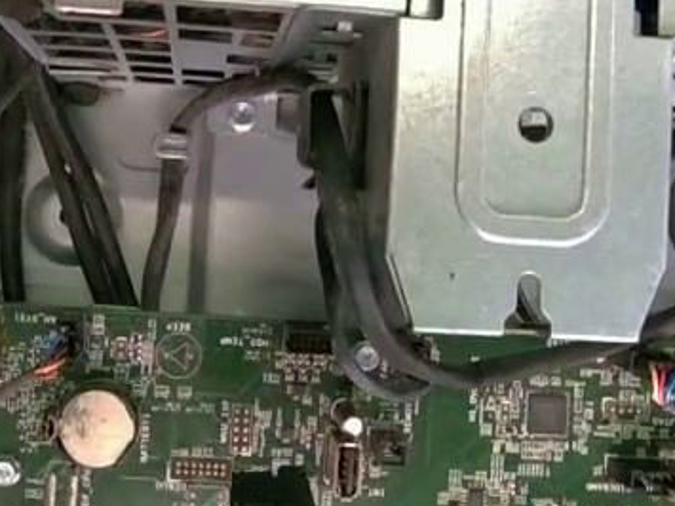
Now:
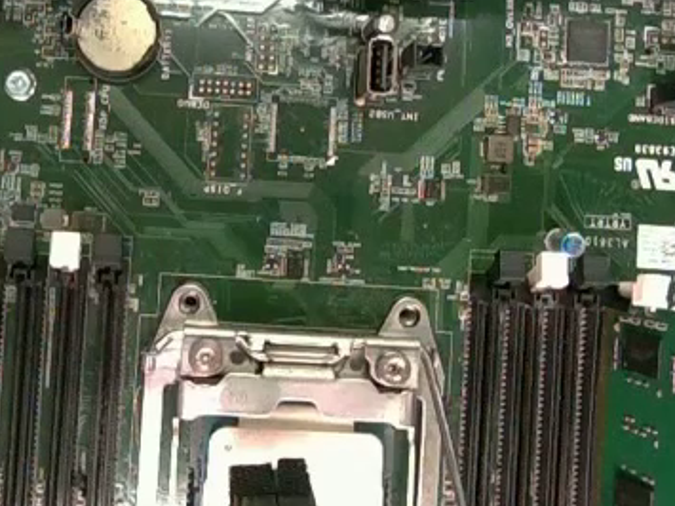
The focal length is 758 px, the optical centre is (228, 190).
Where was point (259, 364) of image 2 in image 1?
out of view
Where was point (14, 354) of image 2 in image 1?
out of view
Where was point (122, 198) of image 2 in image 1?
out of view
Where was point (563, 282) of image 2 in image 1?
out of view
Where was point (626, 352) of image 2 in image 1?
out of view
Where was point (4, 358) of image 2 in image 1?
out of view
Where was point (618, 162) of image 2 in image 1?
out of view
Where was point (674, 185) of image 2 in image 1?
out of view
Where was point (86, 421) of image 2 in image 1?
out of view
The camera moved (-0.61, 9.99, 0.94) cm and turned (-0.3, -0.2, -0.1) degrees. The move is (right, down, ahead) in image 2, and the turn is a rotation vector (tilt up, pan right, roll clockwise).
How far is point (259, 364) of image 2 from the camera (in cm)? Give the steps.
In image 1: out of view, so can't triangulate
Depth ≈ 18.6 cm
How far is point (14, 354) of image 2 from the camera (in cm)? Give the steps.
In image 1: out of view, so can't triangulate
Depth ≈ 18.5 cm
